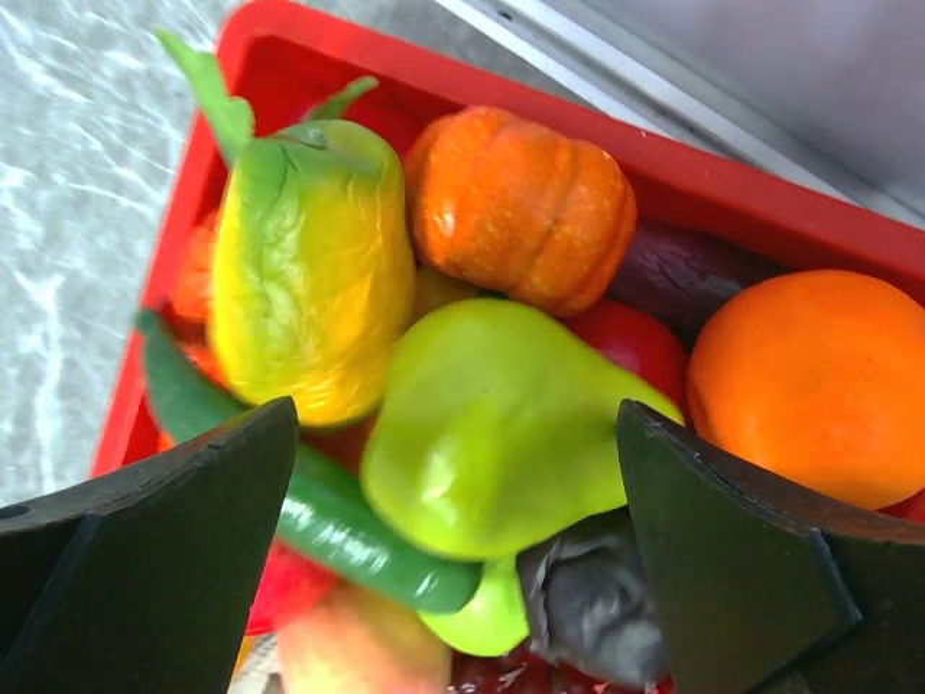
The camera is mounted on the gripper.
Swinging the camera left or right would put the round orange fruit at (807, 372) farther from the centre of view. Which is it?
left
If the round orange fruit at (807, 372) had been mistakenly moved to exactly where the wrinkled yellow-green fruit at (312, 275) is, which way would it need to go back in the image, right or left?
right
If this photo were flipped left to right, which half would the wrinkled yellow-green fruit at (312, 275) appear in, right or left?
right
